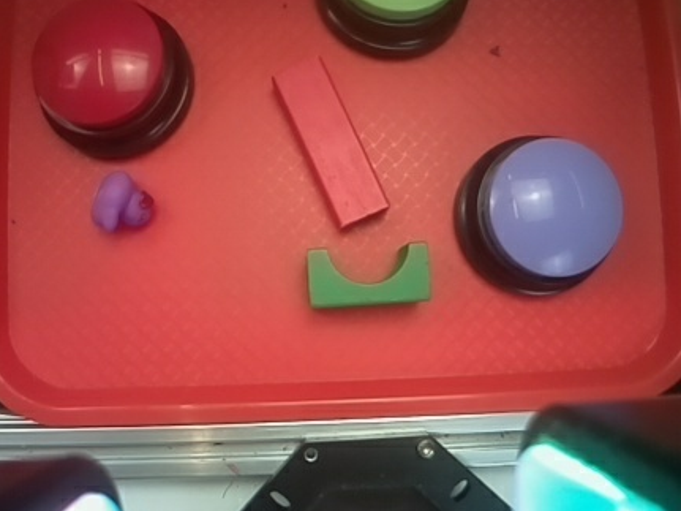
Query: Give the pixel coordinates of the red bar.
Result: (329, 138)
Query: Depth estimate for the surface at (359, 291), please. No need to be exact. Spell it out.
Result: Twenty-six centimetres
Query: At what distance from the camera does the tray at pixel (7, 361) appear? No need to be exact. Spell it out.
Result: Twenty-seven centimetres
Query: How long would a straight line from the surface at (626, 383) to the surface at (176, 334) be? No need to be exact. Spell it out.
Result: Twenty-five centimetres
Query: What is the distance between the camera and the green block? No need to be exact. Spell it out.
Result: Twenty-six centimetres
